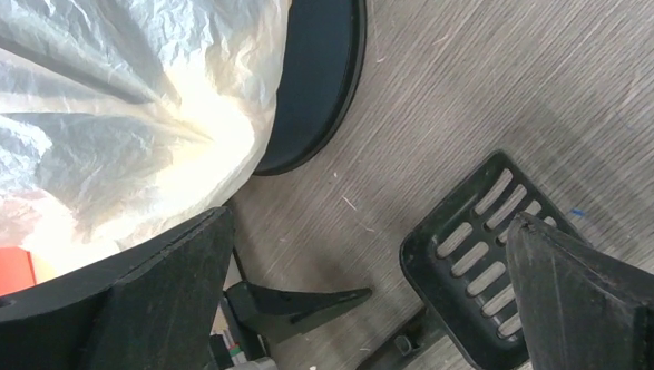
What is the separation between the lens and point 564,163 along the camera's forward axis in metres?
0.265

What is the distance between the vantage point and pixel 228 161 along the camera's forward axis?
0.258 metres

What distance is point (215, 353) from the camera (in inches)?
8.41

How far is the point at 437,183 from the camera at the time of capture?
0.321m

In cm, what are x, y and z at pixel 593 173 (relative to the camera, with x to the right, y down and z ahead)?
(14.9, -0.6, 25.5)

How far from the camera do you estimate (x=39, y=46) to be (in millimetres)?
191

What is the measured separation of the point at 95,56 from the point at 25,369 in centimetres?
16.5

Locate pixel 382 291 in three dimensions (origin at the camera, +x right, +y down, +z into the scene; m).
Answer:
(0.042, 0.079, 0.362)

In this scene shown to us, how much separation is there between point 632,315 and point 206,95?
20.4 cm

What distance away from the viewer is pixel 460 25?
11.65 inches

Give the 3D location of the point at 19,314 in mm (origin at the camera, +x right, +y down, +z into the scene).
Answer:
(-43, 18, 74)

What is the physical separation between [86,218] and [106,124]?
5.5 centimetres

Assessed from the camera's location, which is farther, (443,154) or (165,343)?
(443,154)

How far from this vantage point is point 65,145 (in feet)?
0.652

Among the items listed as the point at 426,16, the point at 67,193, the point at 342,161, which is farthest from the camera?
the point at 342,161

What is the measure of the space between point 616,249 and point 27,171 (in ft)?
0.928

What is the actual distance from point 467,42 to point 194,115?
17.1 centimetres

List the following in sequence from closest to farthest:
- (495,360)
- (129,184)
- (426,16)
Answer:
(129,184)
(495,360)
(426,16)

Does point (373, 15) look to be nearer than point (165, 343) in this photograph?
No

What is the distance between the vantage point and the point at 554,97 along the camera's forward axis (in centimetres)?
26.4

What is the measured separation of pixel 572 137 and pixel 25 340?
267 millimetres

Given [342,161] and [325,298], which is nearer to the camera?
[325,298]

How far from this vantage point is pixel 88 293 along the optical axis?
0.281 ft
